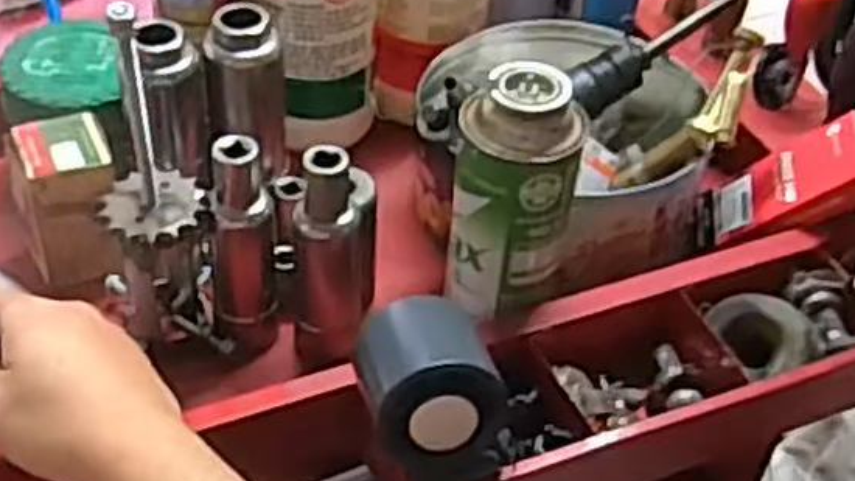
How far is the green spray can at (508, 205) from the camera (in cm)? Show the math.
Endpoints: (524, 60), (503, 316)
Physical span ≈ 14.0 cm
Span in pixels = √((524 - 503)² + (316 - 60)²) = 257 px
Focal length ≈ 1120 px
Depth = focal length × physical span / span in pixels = 1120 × 14.0 / 257 = 61.0 cm
